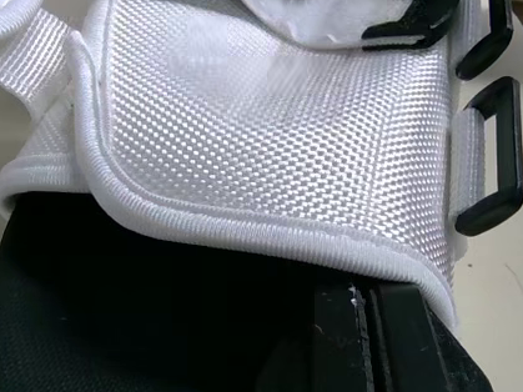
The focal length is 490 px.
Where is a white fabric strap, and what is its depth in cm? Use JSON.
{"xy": [25, 64], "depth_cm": 10.9}
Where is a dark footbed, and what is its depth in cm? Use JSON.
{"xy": [130, 341], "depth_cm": 9.6}
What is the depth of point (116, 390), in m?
0.091
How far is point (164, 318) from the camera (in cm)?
9.8
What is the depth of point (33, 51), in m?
0.109
